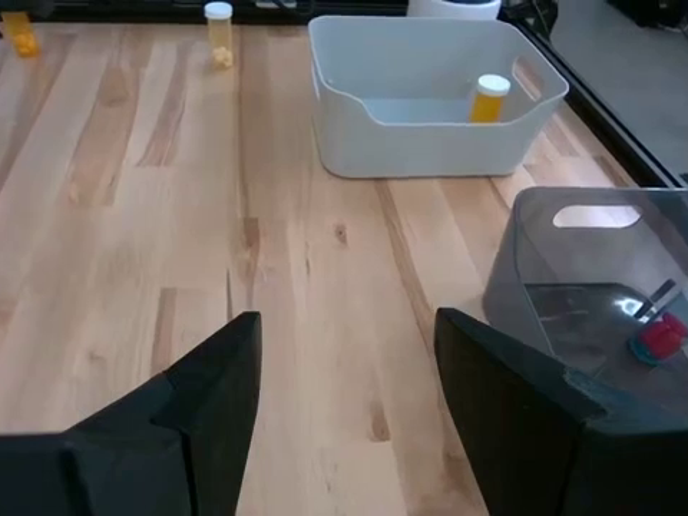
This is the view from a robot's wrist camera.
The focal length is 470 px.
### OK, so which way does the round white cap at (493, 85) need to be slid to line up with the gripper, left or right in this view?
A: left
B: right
A: left

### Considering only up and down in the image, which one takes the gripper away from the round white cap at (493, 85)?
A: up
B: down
B: down

